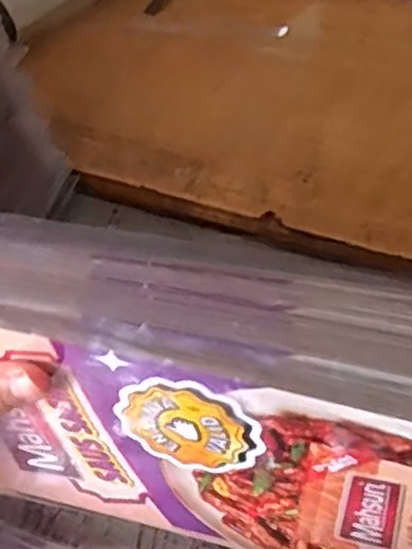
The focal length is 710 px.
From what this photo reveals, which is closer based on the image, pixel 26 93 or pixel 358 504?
pixel 358 504

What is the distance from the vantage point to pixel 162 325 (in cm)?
23.3

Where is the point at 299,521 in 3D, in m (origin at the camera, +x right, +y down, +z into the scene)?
(0.036, 0.095, 0.269)

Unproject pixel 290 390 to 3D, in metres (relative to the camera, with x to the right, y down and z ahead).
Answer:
(0.026, 0.035, 0.216)

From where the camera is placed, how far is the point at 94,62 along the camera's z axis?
47.9cm

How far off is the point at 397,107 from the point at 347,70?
0.043m

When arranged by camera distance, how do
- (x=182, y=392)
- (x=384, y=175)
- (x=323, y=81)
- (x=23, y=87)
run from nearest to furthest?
(x=182, y=392), (x=23, y=87), (x=384, y=175), (x=323, y=81)

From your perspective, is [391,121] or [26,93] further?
[391,121]

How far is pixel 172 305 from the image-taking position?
0.775ft

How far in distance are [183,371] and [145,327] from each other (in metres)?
0.019

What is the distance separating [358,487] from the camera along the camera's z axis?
0.240 metres

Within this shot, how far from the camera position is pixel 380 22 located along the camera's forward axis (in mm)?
487

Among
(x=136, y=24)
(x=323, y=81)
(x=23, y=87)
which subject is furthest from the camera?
(x=136, y=24)

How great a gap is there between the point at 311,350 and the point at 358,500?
64 mm

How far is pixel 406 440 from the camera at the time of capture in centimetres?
21.1

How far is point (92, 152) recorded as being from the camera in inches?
17.15

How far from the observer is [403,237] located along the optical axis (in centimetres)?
38.6

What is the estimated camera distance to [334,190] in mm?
408

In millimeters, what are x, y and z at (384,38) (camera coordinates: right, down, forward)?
(118, -157, 475)

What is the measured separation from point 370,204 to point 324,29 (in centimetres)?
15.2

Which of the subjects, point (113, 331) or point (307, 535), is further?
point (307, 535)

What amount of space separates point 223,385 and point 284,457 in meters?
0.039

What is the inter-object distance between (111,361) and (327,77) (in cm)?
29.5
